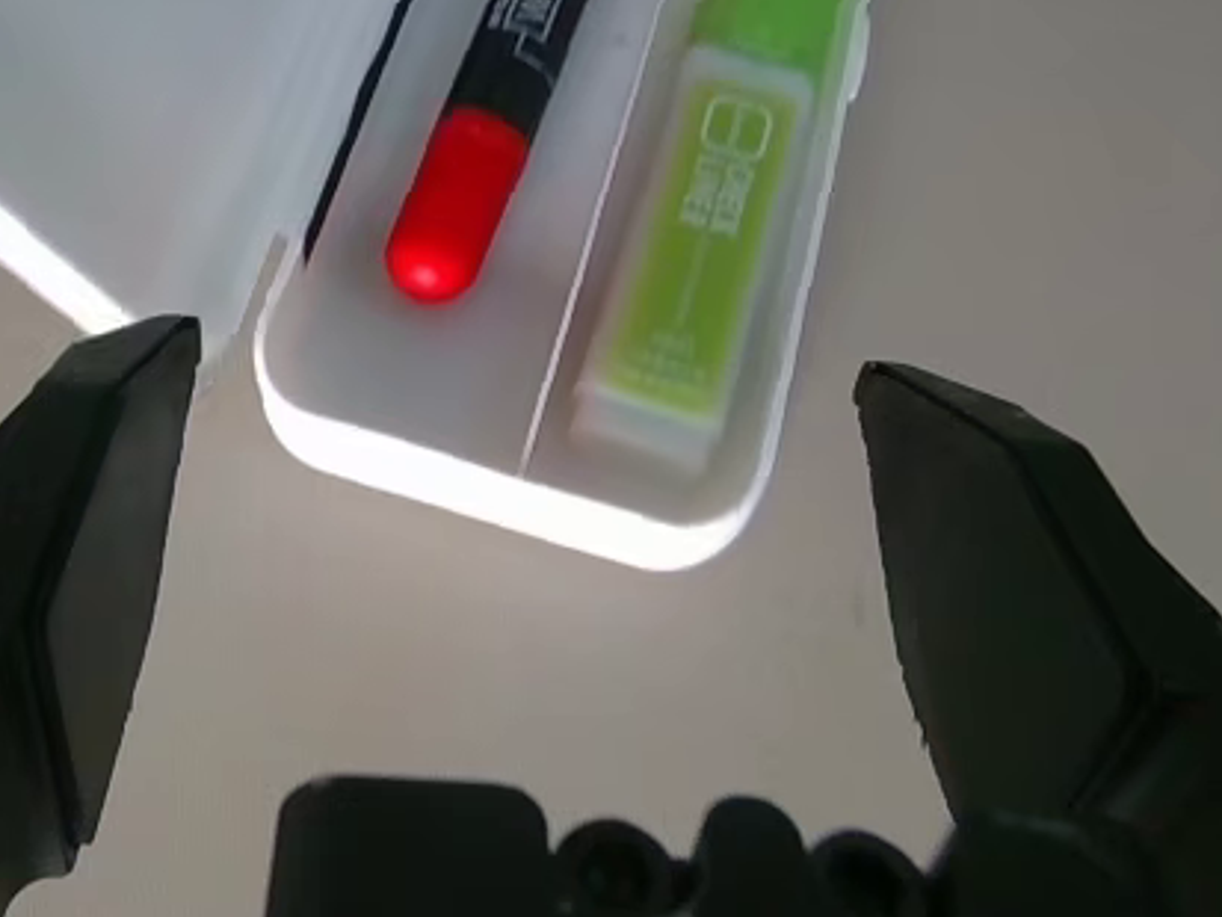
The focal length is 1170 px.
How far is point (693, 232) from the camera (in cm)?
19.9
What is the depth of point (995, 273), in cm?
20.8
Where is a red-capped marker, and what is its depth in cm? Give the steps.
Position in the image: (457, 202)
Opposite edges: (485, 14), (567, 48)
Apparent size = sqrt((567 - 485)**2 + (48 - 14)**2) = 89 px
Real size ~ 1.6 cm
Depth = focal length * real size / apparent size = 1170 * 1.6 / 89 = 21.0 cm
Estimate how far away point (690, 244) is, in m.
0.198
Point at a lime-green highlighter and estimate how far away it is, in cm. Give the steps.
Position in the image: (705, 246)
Opposite edges: (660, 156), (792, 197)
Apparent size = sqrt((792 - 660)**2 + (197 - 156)**2) = 138 px
Real size ~ 2.4 cm
Depth = focal length * real size / apparent size = 1170 * 2.4 / 138 = 20.3 cm
